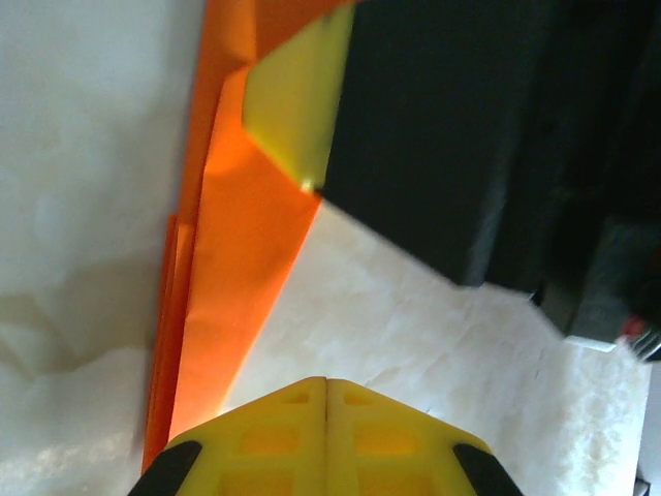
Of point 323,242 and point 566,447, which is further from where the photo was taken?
point 566,447

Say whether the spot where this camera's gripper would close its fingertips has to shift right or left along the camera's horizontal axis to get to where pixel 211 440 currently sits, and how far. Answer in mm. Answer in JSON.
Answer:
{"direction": "left", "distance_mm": 19}

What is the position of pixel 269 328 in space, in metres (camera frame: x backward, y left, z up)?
(-0.133, 0.018, -0.025)

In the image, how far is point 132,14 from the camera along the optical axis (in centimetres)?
9.8

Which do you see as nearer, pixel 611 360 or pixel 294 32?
pixel 294 32

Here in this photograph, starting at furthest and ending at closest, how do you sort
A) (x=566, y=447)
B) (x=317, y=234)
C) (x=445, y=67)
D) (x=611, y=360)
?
(x=611, y=360) → (x=566, y=447) → (x=317, y=234) → (x=445, y=67)

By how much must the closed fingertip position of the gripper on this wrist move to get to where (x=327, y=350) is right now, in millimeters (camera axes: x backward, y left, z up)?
(-56, -1, -2)

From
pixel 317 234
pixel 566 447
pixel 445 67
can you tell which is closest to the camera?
pixel 445 67

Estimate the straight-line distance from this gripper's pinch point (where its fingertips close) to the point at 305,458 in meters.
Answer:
0.035

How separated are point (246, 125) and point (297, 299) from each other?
0.061 m

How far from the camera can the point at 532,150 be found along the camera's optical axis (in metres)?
0.074

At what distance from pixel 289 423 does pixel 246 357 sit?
0.201ft

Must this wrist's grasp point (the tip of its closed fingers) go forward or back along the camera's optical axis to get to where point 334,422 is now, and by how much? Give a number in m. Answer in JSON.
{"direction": "back", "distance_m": 0.024}

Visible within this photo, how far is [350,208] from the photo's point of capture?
0.079 m

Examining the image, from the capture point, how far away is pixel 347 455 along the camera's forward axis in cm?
6.0

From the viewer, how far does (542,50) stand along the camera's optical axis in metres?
0.066

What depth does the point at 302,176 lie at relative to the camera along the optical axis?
80 mm

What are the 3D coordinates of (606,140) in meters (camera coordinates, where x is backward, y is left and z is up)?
(-0.072, -0.051, 0.020)

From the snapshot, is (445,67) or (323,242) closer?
(445,67)

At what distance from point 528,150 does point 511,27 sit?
2.1cm

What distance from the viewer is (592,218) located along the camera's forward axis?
7.3cm

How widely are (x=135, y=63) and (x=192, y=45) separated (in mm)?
16

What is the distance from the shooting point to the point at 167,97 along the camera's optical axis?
10.5cm

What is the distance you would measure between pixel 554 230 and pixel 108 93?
0.338 ft

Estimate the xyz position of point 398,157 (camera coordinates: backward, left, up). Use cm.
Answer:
(-7.4, -1.4, 1.7)

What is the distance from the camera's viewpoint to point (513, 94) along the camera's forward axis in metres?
0.067

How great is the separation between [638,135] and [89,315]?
12.2 cm
